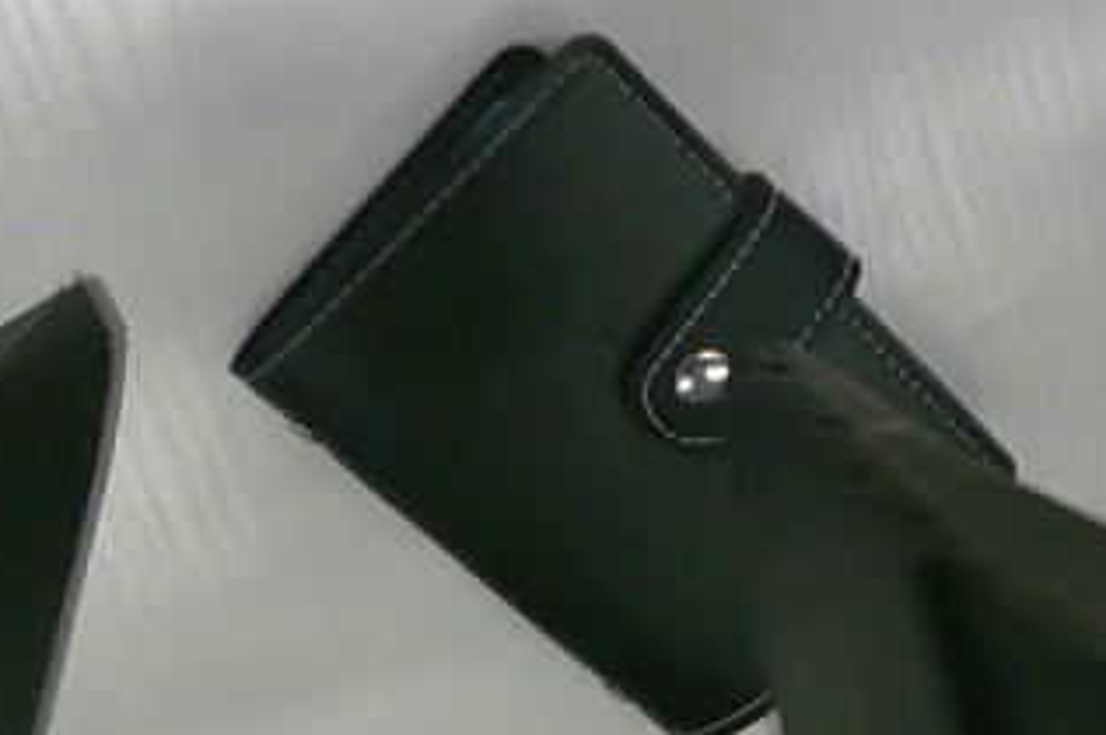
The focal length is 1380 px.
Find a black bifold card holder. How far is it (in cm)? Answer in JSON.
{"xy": [502, 344], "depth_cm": 21.5}
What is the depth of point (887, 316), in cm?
23.5
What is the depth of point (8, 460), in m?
0.127
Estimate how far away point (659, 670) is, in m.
0.228
